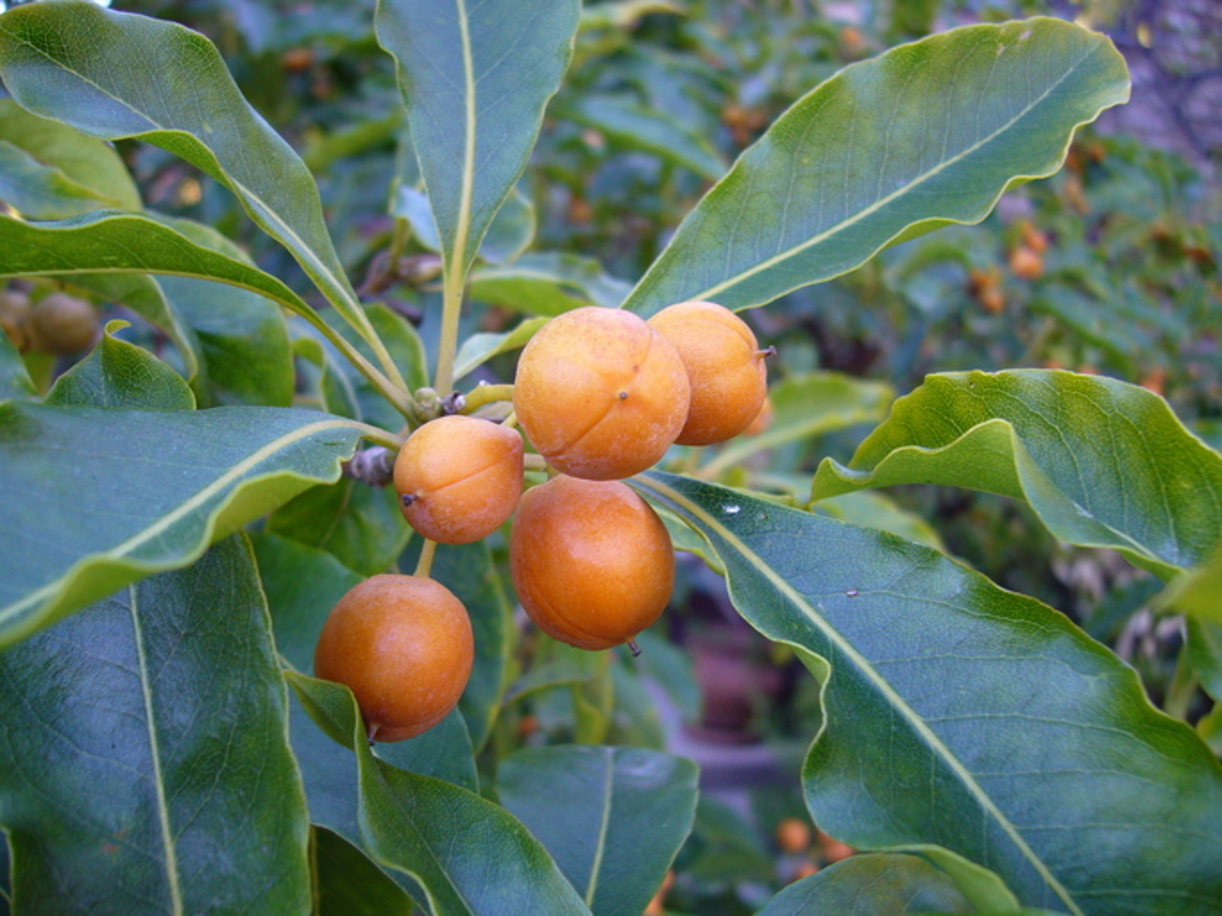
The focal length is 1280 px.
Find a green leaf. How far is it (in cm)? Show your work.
Pixel: (886, 160)
Edges: (625, 303), (1108, 42)
Span in pixels = √((1108 - 625)² + (303 - 42)²) = 549 px
Real span ≈ 5.0 cm
Distance = focal length × real span / span in pixels = 1280 × 5.0 / 549 = 11.7 cm
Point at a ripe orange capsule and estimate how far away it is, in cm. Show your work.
Pixel: (600, 394)
Edges: (530, 342), (670, 444)
Span in pixels = √((670 - 530)² + (444 - 342)²) = 173 px
Real span ≈ 1.2 cm
Distance = focal length × real span / span in pixels = 1280 × 1.2 / 173 = 8.9 cm
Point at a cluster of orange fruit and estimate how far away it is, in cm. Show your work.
Pixel: (559, 521)
Edges: (358, 703), (727, 310)
Span in pixels = √((727 - 358)² + (703 - 310)²) = 539 px
Real span ≈ 4.0 cm
Distance = focal length × real span / span in pixels = 1280 × 4.0 / 539 = 9.5 cm
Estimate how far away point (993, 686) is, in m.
0.092
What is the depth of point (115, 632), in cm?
9.4
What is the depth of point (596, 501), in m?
0.099
